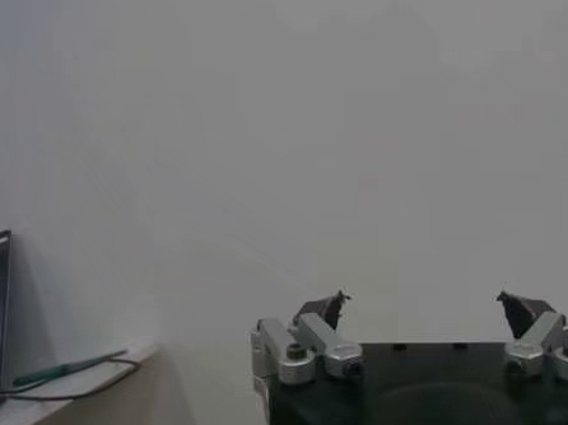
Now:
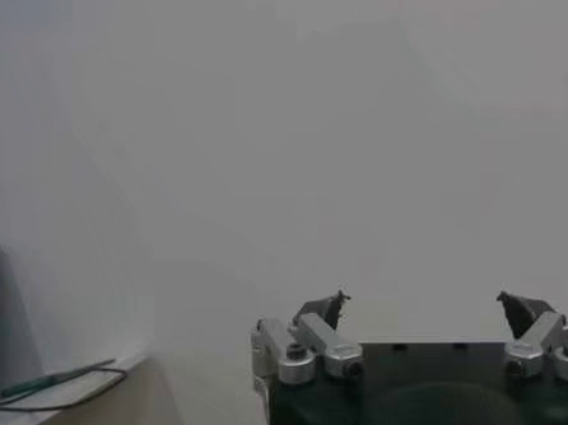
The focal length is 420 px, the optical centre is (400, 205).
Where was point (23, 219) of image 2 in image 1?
[37, 207]
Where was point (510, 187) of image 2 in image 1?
[531, 181]
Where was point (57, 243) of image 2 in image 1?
[71, 232]
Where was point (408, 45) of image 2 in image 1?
[428, 32]
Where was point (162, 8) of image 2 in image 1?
out of view
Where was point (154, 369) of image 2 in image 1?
[165, 361]
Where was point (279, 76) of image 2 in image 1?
[296, 64]
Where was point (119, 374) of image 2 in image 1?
[131, 365]
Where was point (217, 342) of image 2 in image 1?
[229, 335]
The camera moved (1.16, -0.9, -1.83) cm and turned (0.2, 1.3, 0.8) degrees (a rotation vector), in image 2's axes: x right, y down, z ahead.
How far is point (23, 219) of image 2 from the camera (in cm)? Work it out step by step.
Match in image 1: (37, 207)
Lens distortion: small
With the camera's turn undone = (37, 207) rotated by (-0.2, -1.3, -0.8) degrees = (20, 214)
Parallax in y = 214 − 219 = -5 px, too small to triangulate
Depth ≈ 66.2 cm
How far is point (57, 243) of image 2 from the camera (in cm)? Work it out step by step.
Match in image 1: (71, 232)
Lens distortion: small
With the camera's turn undone = (71, 232) rotated by (-0.2, -1.3, -0.8) degrees = (56, 239)
Parallax in y = 239 − 243 = -4 px, too small to triangulate
Depth ≈ 66.5 cm
